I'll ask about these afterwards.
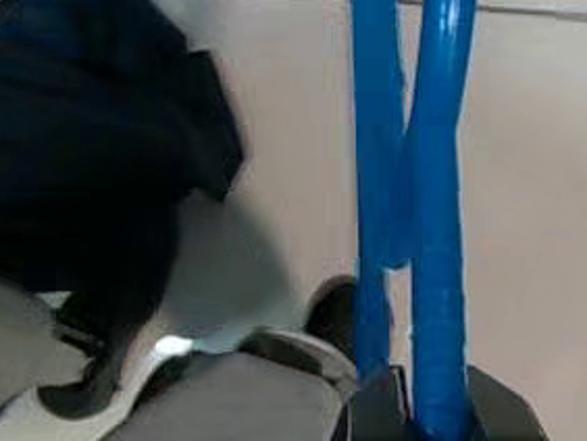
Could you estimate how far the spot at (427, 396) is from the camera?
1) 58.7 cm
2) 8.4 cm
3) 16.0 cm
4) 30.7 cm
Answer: 2
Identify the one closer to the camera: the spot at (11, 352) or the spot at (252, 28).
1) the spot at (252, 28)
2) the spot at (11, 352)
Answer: 2
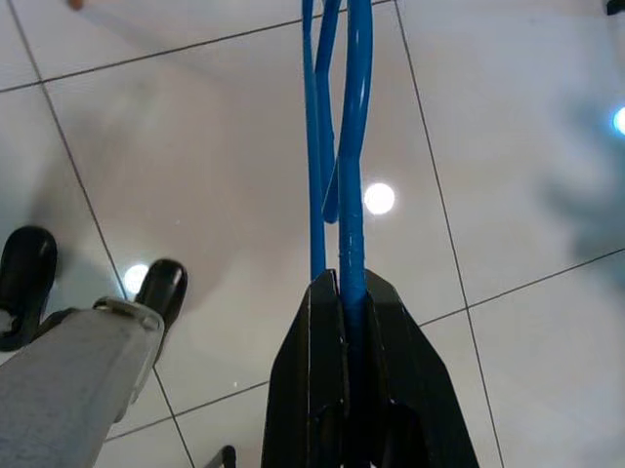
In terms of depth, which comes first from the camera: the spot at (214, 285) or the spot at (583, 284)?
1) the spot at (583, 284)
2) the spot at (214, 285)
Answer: 2
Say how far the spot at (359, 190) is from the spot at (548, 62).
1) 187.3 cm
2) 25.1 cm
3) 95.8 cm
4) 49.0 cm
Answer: 3
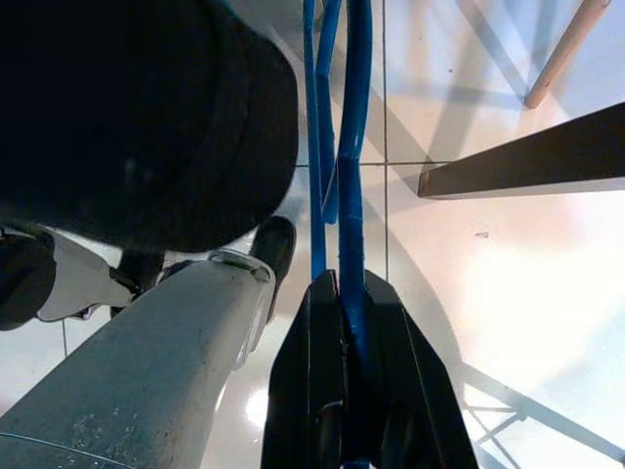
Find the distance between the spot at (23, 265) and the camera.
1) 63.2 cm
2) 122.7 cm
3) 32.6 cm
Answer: 3
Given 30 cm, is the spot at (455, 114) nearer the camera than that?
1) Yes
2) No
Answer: 2
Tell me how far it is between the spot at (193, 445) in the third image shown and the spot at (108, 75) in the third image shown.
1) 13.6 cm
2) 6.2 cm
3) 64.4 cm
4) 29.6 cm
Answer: 1
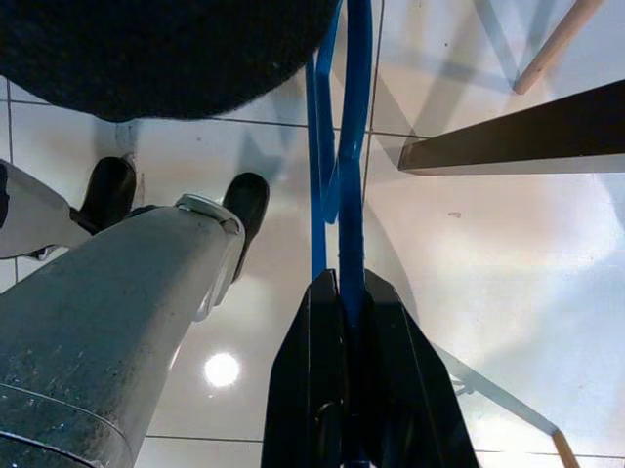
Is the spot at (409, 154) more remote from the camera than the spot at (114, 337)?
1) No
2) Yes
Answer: 2
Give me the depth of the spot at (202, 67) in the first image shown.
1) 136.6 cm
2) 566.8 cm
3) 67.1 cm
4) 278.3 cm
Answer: 3
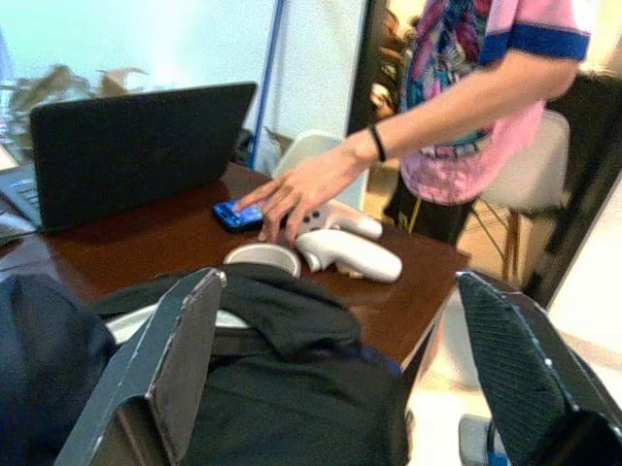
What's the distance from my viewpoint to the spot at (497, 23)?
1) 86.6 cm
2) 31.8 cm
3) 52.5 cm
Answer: 3
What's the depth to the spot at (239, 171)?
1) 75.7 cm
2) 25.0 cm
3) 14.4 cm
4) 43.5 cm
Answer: 1
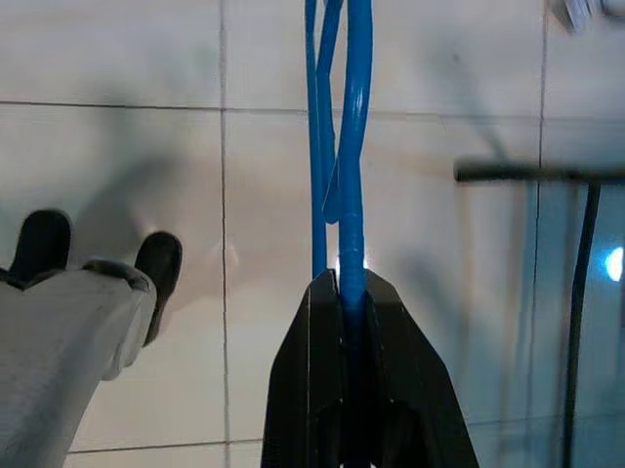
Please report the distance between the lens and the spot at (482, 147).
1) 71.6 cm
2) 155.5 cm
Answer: 1
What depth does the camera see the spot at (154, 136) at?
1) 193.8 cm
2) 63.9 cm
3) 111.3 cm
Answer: 2
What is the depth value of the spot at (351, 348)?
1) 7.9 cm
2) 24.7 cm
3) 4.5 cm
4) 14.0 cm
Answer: 1
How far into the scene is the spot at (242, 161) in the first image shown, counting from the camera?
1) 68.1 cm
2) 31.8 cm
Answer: 1
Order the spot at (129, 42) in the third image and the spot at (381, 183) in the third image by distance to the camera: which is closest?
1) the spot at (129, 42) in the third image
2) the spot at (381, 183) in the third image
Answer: 1
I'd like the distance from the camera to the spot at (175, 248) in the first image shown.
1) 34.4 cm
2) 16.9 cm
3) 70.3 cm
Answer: 3
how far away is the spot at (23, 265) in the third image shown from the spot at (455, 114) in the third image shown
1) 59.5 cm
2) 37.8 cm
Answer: 1
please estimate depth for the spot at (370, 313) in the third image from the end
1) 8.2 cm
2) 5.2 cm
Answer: 1
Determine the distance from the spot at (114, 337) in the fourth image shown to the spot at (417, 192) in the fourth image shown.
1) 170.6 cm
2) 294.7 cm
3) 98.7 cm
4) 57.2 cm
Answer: 4
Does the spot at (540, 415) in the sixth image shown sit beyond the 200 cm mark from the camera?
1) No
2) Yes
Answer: 1
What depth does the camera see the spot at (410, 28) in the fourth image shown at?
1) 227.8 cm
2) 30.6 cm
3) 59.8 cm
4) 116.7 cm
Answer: 3
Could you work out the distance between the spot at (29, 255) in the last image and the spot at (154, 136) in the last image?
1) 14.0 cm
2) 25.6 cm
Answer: 2
